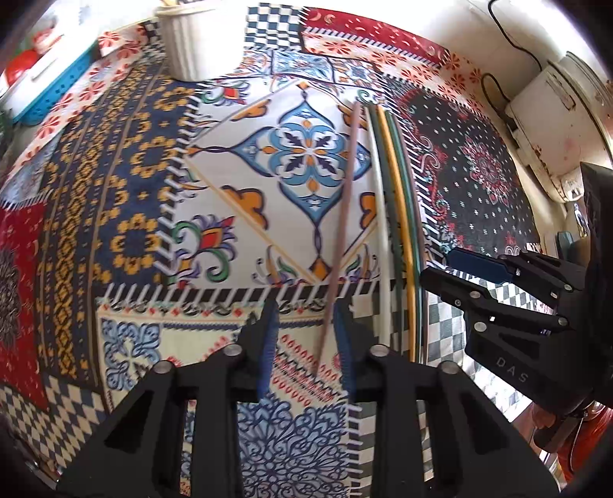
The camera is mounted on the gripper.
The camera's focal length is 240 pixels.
From the camera's point of view, how much farther is the patchwork-print cloth located at (127, 184) than the point at (371, 359)?
6.5cm

Roughly how much farther back than the point at (200, 324) is the point at (238, 212)?
2.3cm

Guess how far the point at (177, 169) is from the lens.
14.7cm

